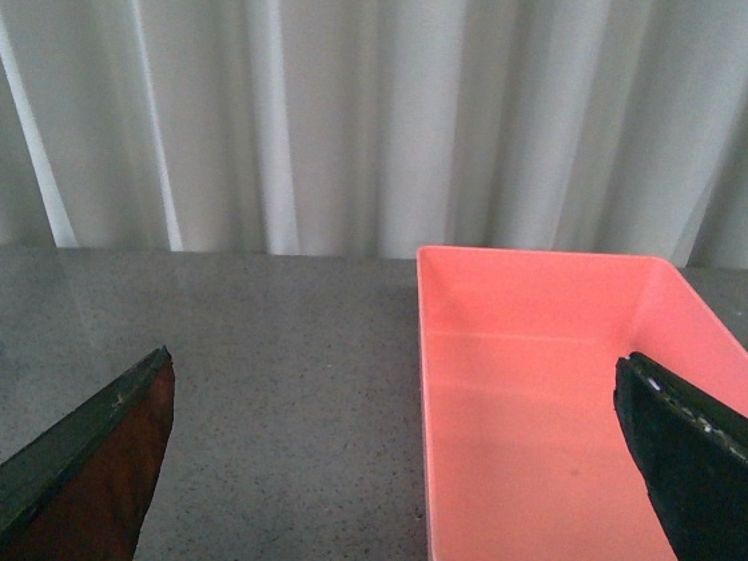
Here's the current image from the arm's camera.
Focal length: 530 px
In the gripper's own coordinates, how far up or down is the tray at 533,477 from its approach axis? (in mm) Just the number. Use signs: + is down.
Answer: 297
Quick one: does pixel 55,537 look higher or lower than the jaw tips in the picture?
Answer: lower
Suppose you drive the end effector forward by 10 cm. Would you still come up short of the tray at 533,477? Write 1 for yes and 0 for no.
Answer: 1
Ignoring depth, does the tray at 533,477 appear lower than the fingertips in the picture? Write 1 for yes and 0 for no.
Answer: 1
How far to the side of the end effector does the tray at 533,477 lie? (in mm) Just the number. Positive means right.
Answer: 142
